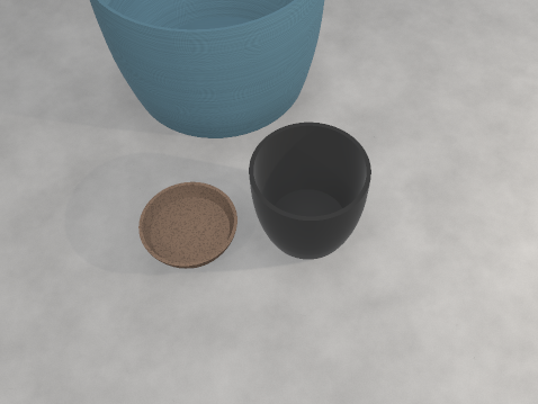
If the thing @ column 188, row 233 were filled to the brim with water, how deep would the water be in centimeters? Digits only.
1.5
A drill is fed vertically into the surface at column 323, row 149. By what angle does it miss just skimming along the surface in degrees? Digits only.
3
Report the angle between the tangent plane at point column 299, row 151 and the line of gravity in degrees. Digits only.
4
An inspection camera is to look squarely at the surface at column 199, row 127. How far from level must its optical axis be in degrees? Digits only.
14
